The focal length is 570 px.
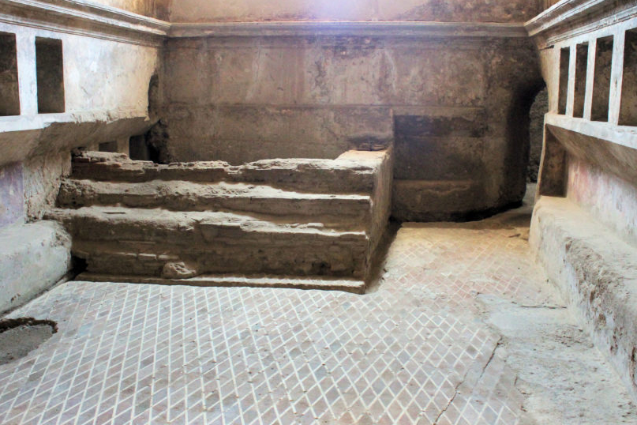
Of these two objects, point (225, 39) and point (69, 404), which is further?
point (225, 39)

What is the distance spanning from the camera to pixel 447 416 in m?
3.07

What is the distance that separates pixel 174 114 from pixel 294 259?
377 cm

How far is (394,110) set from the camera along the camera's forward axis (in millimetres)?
7639

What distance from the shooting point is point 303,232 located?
522 cm

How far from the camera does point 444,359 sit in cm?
368

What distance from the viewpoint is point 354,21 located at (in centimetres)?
746

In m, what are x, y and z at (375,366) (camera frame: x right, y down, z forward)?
(0.36, 0.97, 3.60)

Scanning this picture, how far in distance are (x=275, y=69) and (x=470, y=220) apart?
11.1 ft

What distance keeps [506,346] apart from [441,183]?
13.6 ft

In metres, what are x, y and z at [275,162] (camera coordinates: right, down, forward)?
(-0.45, -0.53, 5.97)

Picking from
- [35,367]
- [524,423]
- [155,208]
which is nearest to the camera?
[524,423]

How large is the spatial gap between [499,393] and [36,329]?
3.21m

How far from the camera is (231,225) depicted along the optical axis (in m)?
5.29

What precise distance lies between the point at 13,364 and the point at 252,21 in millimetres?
5493

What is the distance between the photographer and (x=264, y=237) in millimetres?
5248

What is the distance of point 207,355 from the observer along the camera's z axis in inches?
149

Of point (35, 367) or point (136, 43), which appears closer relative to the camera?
point (35, 367)

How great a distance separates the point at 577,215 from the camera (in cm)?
551

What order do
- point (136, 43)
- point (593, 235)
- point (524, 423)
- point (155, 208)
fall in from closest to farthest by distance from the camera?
point (524, 423) < point (593, 235) < point (155, 208) < point (136, 43)

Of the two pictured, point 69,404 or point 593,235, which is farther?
point 593,235

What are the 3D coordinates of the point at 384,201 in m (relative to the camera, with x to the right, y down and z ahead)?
(0.80, -0.13, 6.86)

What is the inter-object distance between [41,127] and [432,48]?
481cm
